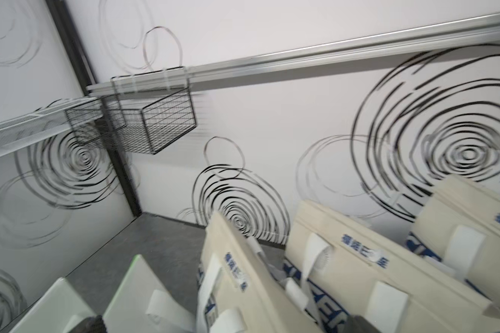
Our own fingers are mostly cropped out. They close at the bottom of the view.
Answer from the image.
In the pointing direction, the distance still to close between the jaws and the cream flap strip at <228, 325> is 9.7 centimetres.
The left/right displacement of the cream flap strip at <228, 325> relative to the tool tip is 0.2 centimetres right.
